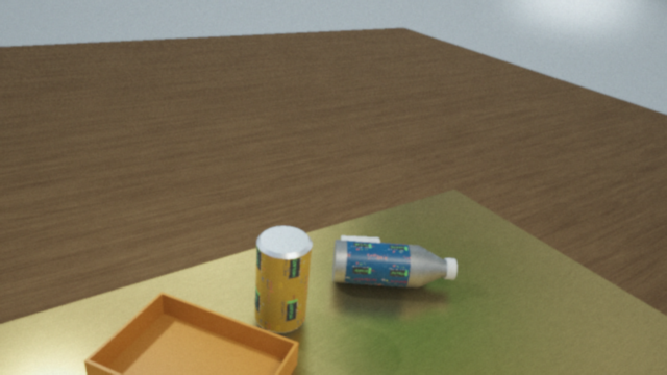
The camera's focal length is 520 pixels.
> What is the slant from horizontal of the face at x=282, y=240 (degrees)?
0°
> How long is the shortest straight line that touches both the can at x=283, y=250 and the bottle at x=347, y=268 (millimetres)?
58 millimetres
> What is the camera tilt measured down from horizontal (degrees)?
28°
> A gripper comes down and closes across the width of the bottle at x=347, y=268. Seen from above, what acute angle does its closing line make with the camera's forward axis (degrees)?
1°
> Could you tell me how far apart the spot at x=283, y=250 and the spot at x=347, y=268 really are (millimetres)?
144 millimetres
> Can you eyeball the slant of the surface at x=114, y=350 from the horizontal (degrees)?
89°
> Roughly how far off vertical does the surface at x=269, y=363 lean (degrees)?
90°
